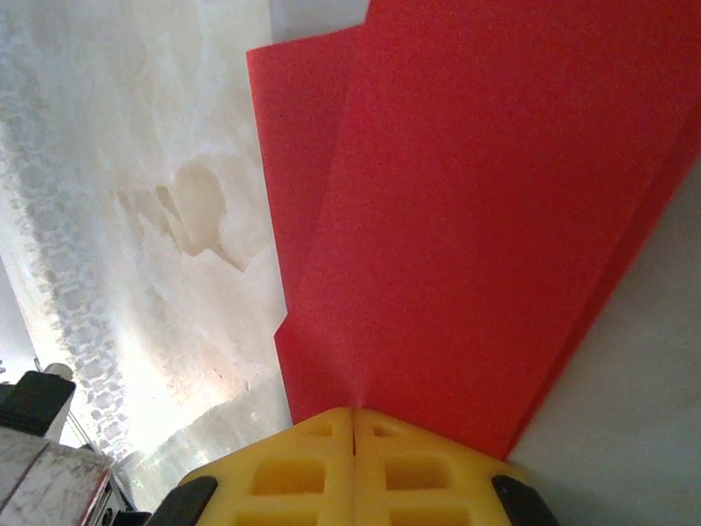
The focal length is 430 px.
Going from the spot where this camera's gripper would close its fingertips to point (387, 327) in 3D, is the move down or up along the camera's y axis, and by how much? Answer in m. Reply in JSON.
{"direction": "up", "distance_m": 0.025}

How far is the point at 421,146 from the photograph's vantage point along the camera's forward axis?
0.06 meters

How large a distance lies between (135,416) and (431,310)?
24.5 centimetres

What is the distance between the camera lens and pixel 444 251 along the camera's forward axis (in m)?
0.06

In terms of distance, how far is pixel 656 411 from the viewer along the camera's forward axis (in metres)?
0.05

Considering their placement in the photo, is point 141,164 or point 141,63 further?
point 141,164

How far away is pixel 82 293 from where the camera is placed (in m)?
0.25

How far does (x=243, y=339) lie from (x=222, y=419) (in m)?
0.05

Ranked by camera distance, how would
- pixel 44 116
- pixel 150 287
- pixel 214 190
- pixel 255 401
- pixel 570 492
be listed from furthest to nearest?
pixel 44 116
pixel 150 287
pixel 255 401
pixel 214 190
pixel 570 492

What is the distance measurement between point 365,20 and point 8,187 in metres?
0.37

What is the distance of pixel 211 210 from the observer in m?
0.11

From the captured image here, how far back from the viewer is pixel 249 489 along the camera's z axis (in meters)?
0.06

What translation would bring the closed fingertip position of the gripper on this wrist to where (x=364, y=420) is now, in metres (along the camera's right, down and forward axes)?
(0.002, -0.006, -0.010)

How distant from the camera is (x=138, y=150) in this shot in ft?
0.43

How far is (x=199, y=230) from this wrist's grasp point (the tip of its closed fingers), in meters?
0.07

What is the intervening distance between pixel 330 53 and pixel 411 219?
2.8cm

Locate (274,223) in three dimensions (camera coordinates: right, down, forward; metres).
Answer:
(-0.016, -0.009, 0.091)

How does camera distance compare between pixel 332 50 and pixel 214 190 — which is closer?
pixel 332 50

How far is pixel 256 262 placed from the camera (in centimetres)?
10.3

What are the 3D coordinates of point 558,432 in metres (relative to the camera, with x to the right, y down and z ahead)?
(0.029, 0.023, 0.060)

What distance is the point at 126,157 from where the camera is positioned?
0.14 metres

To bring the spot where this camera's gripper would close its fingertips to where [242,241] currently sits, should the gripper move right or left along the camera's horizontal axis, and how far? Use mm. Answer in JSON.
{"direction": "left", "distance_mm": 27}

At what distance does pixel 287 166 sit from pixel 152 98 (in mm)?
59

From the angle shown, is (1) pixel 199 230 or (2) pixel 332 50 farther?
(1) pixel 199 230

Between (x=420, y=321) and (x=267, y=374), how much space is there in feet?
0.20

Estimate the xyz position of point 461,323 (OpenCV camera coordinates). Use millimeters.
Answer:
(16, 8, 62)

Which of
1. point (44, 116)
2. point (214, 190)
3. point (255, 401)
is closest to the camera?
point (214, 190)
